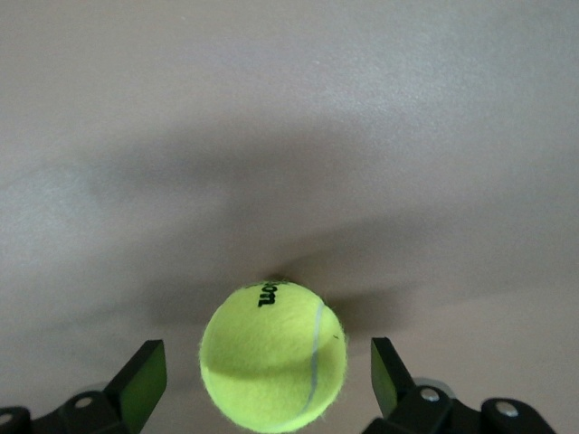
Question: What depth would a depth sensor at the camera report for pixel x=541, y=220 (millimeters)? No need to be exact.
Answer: 176

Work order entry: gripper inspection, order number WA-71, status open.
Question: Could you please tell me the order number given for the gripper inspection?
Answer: Order number WA-71

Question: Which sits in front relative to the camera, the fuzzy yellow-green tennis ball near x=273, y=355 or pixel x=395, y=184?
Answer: fuzzy yellow-green tennis ball near x=273, y=355

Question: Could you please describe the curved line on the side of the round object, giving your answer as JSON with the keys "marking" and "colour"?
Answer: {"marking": "curved seam line", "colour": "pale whitish"}

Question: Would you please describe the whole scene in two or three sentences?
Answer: A yellow-green tennis ball rests on a plain, greyish surface between the two dark jaws of an open gripper. Soft shadows spread across the surface around the ball, and the rest of the view is empty.

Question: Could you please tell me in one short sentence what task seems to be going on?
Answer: The gripper appears to be lined up to grasp a tennis ball.

